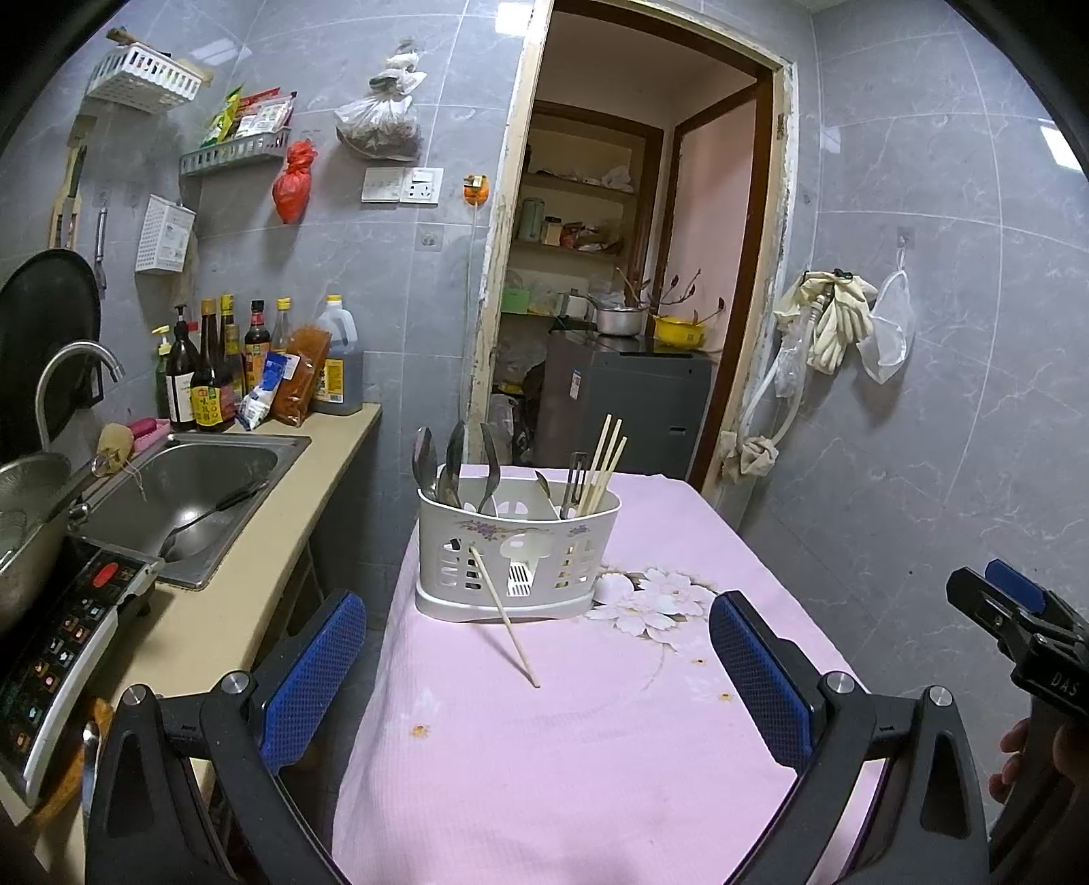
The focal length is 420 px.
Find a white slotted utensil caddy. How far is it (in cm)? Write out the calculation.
Pixel: (542, 560)
Endpoints: (419, 548), (603, 551)
Size in pixels = sqrt((603 - 419)**2 + (551 - 548)**2) = 184 px
True size ~ 17.4 cm
Distance from the camera = focal length * true size / size in pixels = 420 * 17.4 / 184 = 39.7 cm
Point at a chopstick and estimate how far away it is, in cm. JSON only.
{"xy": [474, 551], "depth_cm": 35.1}
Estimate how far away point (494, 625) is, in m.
0.39
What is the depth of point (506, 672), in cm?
34.2
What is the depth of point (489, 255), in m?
0.82
